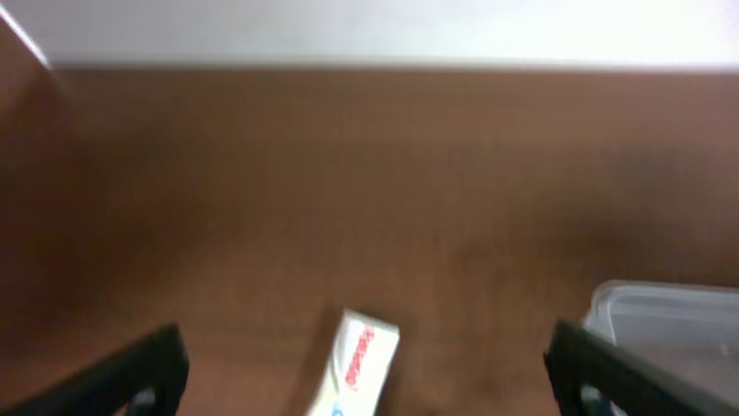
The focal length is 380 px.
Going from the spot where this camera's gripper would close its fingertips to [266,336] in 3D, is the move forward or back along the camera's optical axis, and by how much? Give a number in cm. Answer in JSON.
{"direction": "forward", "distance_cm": 24.5}

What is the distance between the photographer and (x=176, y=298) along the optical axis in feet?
1.188

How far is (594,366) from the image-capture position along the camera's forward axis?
2.99 inches

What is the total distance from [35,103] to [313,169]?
1.390 feet

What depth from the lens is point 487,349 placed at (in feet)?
1.080

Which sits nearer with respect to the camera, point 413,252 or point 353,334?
point 353,334

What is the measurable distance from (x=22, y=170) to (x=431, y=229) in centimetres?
49.9

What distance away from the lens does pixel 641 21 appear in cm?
47.7

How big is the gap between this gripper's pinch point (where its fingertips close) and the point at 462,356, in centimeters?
26.3

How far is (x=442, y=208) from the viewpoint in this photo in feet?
1.347

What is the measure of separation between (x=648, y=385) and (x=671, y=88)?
602mm

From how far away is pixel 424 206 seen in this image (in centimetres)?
41.2

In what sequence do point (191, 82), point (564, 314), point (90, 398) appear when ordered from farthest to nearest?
1. point (191, 82)
2. point (564, 314)
3. point (90, 398)

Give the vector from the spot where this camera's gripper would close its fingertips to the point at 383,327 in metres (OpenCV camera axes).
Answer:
(0.012, 0.066, 0.219)

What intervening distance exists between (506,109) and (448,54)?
119 millimetres

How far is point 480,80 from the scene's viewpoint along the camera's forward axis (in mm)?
523

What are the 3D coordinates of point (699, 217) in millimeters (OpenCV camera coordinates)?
(350, 10, 396)

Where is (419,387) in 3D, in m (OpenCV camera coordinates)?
(0.041, 0.150, 0.314)

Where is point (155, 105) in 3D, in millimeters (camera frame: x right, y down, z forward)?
(-297, -142, 513)

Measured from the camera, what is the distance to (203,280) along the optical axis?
372 mm

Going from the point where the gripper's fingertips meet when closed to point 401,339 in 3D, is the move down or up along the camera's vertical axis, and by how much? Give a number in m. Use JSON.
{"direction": "down", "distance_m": 0.083}

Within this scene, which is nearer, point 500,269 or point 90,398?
point 90,398

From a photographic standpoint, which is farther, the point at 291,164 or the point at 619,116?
the point at 619,116

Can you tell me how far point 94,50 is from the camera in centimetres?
55.6

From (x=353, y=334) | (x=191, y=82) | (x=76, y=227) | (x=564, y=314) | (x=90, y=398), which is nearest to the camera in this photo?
(x=90, y=398)

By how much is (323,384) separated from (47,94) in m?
0.574

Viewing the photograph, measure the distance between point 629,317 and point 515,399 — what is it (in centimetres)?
11.0
